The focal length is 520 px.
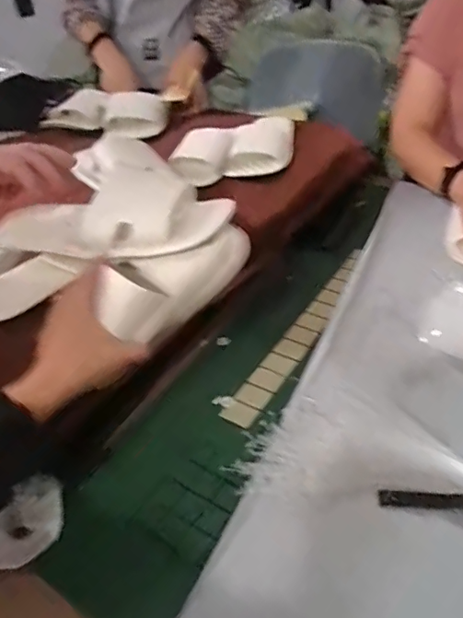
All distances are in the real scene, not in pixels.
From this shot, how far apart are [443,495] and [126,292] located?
35.9cm

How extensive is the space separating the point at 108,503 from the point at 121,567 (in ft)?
0.213

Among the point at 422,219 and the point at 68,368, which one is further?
the point at 422,219

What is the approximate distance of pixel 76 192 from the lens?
0.671 metres

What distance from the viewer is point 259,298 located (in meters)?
0.768

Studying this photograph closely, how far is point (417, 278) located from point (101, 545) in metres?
0.547

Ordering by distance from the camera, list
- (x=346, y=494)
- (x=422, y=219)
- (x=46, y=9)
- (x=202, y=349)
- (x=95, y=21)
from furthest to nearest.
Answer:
1. (x=46, y=9)
2. (x=95, y=21)
3. (x=422, y=219)
4. (x=202, y=349)
5. (x=346, y=494)

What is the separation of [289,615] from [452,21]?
974 millimetres

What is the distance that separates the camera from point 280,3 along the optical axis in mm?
1985

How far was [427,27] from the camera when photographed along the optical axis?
3.121ft

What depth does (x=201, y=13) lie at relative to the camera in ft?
3.774

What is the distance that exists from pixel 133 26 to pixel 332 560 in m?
1.099

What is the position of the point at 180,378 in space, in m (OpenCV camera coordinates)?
(-0.064, 0.087, 0.666)

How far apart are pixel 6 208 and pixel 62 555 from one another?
0.380m

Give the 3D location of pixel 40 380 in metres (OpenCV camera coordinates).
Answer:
(-0.159, 0.060, 0.444)

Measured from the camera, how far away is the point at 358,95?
5.358ft

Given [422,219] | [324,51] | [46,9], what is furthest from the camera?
[46,9]

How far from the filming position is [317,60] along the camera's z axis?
1.561 metres

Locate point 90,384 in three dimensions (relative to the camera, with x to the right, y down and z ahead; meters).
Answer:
(-0.124, 0.067, 0.469)

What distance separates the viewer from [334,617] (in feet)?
1.583

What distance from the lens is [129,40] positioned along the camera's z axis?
1138 millimetres

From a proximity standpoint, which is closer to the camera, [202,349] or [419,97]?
[202,349]

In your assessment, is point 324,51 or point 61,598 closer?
point 61,598
